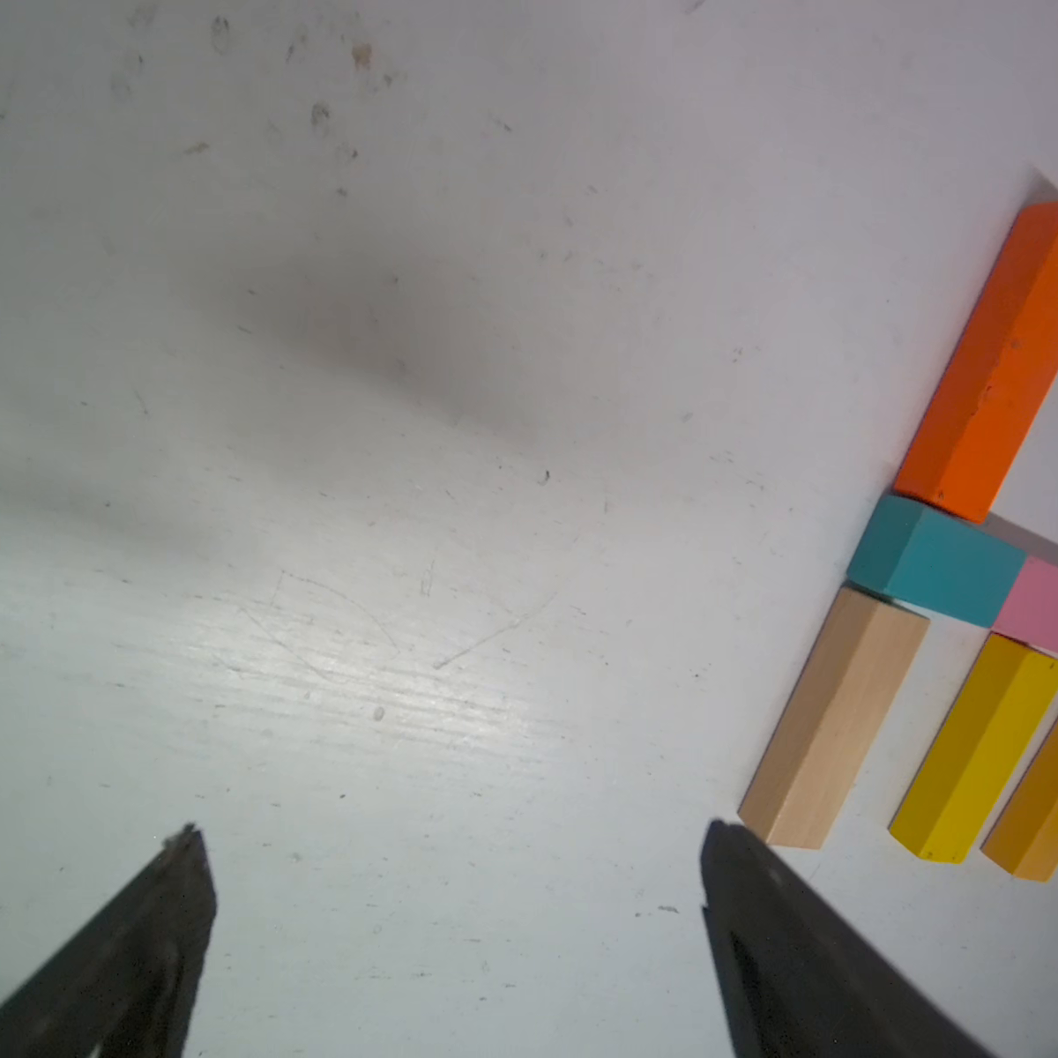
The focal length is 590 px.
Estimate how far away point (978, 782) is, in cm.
23.7
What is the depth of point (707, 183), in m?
0.149
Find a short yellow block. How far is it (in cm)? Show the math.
Position in the image: (1015, 681)
Edges: (920, 857), (1031, 649)
Size in pixels = sqrt((1031 - 920)^2 + (857 - 649)^2) = 236 px
Real size: about 8.9 cm
Distance = focal length * real size / size in pixels = 590 * 8.9 / 236 = 22.2 cm
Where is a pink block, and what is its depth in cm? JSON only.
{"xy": [1055, 604], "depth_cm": 21.7}
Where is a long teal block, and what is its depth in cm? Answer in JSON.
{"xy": [927, 560], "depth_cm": 19.0}
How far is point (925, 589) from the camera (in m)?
0.193
